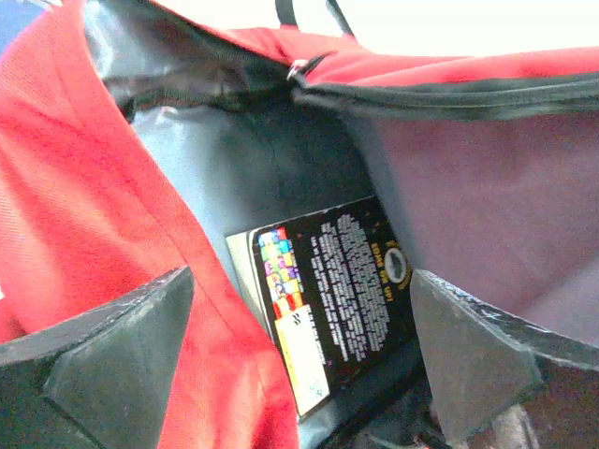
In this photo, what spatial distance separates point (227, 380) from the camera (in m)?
0.22

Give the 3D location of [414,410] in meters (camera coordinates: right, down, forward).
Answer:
(0.099, 0.161, 0.344)

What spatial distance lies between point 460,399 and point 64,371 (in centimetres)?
9.0

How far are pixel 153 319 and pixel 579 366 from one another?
9.8 cm

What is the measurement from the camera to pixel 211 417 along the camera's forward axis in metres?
0.21

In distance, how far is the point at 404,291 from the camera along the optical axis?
1.084ft

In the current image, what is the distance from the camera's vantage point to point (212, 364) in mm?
216

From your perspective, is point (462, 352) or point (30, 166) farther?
point (30, 166)

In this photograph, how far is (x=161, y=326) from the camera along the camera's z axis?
0.388 feet

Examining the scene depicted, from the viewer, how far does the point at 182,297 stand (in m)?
0.14

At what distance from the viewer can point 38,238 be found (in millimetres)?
174

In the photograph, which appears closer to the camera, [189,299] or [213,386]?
[189,299]

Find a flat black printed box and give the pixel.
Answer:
(345, 281)

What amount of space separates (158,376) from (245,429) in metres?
0.12

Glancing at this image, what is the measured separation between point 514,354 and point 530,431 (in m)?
0.01

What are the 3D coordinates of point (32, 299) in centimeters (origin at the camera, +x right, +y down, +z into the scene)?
(-11.5, 3.2, 17.2)

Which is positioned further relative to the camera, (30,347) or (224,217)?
(224,217)

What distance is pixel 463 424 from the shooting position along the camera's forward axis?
9.9 cm
